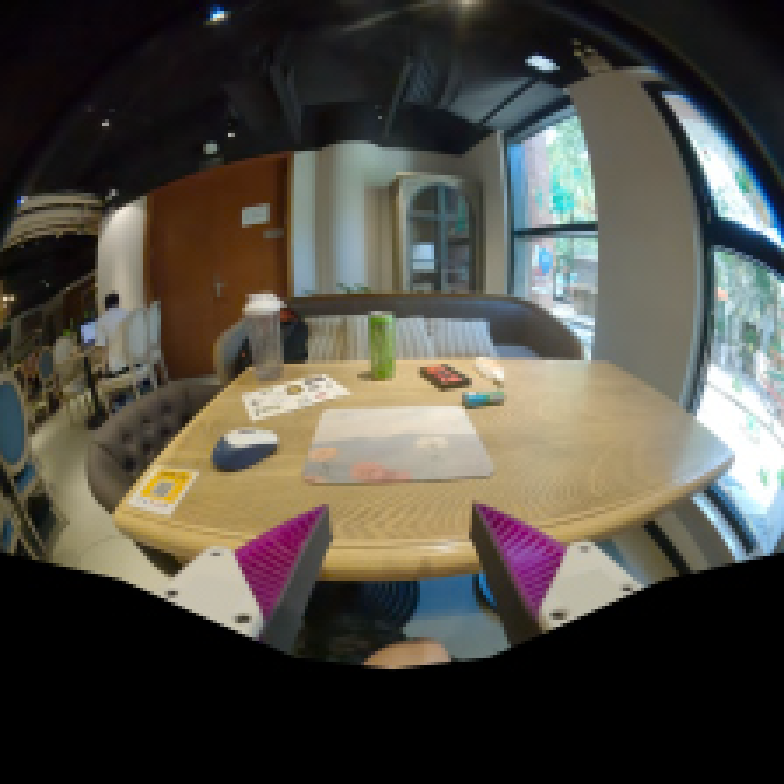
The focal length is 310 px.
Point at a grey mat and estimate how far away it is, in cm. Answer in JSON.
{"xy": [400, 442], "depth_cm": 46.2}
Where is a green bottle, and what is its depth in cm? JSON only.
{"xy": [383, 344], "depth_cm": 68.5}
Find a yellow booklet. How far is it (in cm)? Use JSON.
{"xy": [162, 488], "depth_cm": 33.6}
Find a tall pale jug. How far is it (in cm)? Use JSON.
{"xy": [264, 337], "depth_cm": 68.2}
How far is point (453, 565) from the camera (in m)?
0.263
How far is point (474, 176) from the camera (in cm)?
256.1
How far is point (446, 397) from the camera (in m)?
0.617
